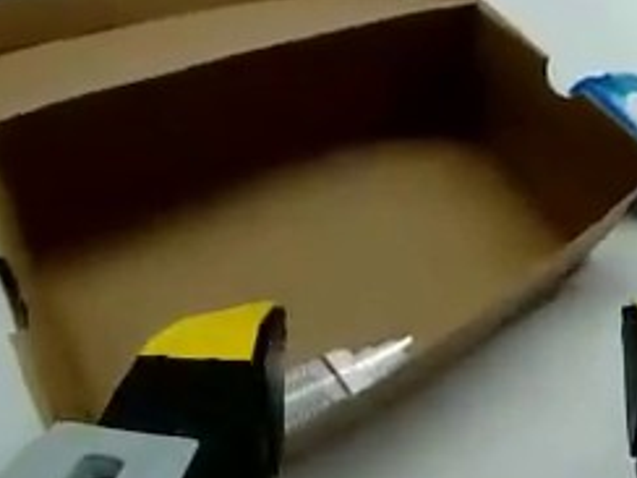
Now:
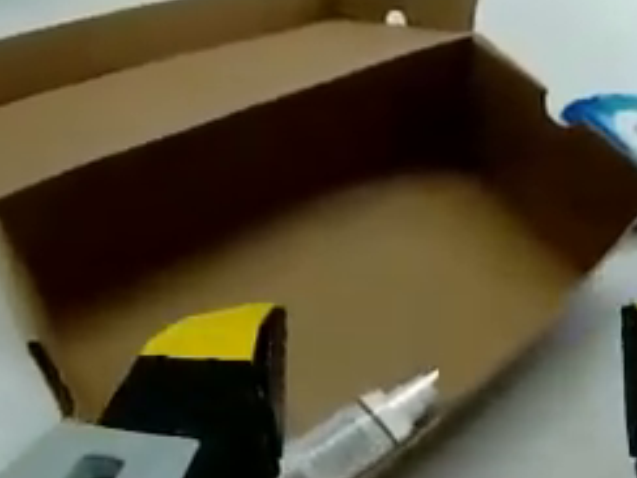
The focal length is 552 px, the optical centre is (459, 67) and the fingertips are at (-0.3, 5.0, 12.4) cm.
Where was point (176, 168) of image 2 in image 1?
[169, 110]
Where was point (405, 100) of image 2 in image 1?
[409, 63]
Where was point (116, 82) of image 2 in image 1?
[128, 33]
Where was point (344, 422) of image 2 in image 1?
[308, 379]
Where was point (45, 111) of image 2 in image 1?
[55, 54]
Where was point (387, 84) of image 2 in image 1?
[390, 45]
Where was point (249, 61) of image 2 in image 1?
[257, 16]
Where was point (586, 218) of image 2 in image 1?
[580, 187]
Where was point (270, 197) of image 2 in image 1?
[268, 150]
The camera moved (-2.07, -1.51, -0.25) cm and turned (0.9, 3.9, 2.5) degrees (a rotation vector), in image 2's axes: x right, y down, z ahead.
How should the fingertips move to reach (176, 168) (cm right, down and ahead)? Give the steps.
Same point in image 1: (169, 110)
Lens distortion: noticeable, but triangulation still works here
Without the rotation = (169, 110) rotated by (-0.9, -3.9, -2.5) degrees = (121, 135)
Parallax in x = 121 − 176 = -55 px
Pixels from centre = 121 − 459 = -338 px
Depth = (focal length × move right − pixels from centre × move ahead) ÷ parallax = (552 × (-2.07) − (-338) × (-0.25)) ÷ (-55) = (-1142.64 − 84.5) ÷ (-55) = -1227.14 ÷ (-55) = 22.3 cm
Right of the camera ≈ -12.9 cm
Down from the camera ≈ 4.6 cm
Offset = (right, down, depth) − fingertips = (-12.9, 4.6, 22.3) − (-0.3, 5.0, 12.4) = (-12.6, -0.4, 9.9) cm
Between the fingers? no
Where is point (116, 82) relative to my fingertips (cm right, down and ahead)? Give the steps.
Same point in image 1: (128, 33)
Lens distortion: noticeable, but triangulation still works here
Without the rotation = (128, 33) rotated by (-0.9, -3.9, -2.5) degrees = (74, 56)
Parallax in x = 74 − 116 = -42 px
Pixels from centre = 74 − 459 = -385 px
Depth = (focal length × move right − pixels from centre × move ahead) ÷ parallax = (552 × (-2.07) − (-385) × (-0.25)) ÷ (-42) = (-1142.64 − 96.25) ÷ (-42) = -1238.89 ÷ (-42) = 29.5 cm
Right of the camera ≈ -21.3 cm
Down from the camera ≈ 0.9 cm
Offset = (right, down, depth) − fingertips = (-21.3, 0.9, 29.5) − (-0.3, 5.0, 12.4) = (-21.0, -4.1, 17.1) cm
Between the fingers? no
